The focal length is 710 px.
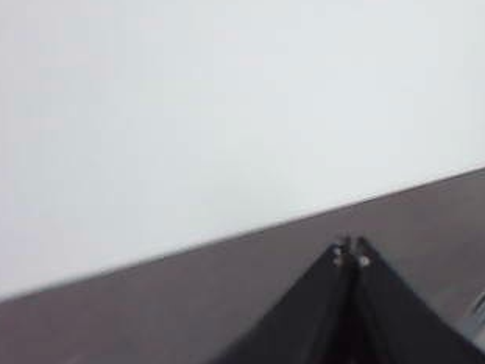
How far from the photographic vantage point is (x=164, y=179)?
83.2 centimetres

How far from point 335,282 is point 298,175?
73.9cm

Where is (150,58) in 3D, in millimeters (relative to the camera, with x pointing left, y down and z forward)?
(98, -132, 773)

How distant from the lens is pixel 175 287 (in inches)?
32.10

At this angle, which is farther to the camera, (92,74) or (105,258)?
(105,258)

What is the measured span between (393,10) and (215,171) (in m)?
0.275

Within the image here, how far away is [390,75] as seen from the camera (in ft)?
2.627

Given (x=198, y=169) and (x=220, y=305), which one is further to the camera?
(x=198, y=169)

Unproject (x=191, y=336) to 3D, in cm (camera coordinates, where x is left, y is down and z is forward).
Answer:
(4.8, 15.0, 72.8)

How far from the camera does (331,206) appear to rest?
0.863m

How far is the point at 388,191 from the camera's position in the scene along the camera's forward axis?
864 millimetres

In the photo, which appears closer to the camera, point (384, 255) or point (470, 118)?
point (384, 255)

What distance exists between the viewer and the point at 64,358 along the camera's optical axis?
0.751 meters

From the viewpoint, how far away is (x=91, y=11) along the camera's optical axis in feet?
2.461

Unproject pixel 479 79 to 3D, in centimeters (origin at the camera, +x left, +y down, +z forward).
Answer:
(-28.2, -12.2, 81.1)

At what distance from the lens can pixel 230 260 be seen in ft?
2.732

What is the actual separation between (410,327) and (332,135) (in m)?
0.742

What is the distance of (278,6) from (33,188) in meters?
0.332

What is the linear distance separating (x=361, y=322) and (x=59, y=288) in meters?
0.805

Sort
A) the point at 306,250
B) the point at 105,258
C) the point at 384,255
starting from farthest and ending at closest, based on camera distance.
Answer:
1. the point at 105,258
2. the point at 306,250
3. the point at 384,255

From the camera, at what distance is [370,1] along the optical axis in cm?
76.1

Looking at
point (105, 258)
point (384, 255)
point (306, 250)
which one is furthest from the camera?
point (105, 258)

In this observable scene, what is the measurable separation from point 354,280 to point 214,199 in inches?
29.13
